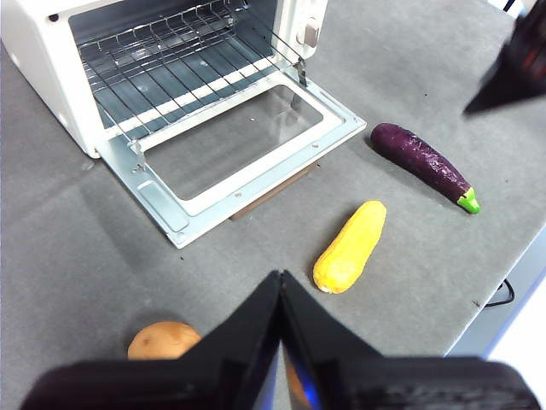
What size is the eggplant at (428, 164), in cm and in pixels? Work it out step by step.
Physical size ≈ 15.4 cm
Endpoints: (374, 129), (474, 194)
Apparent size = √((474 − 374)² + (194 − 129)²) = 119 px
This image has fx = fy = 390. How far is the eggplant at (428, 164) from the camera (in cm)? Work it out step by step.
Distance = focal length × physical size / apparent size = 390 × 15.4 / 119 = 50.5 cm
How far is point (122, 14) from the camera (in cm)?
52.5
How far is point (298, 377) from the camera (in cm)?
9.1
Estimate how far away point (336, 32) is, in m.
0.696
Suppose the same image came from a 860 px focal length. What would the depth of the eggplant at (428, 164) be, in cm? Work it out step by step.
Distance = focal length × physical size / apparent size = 860 × 15.4 / 119 = 111.3 cm
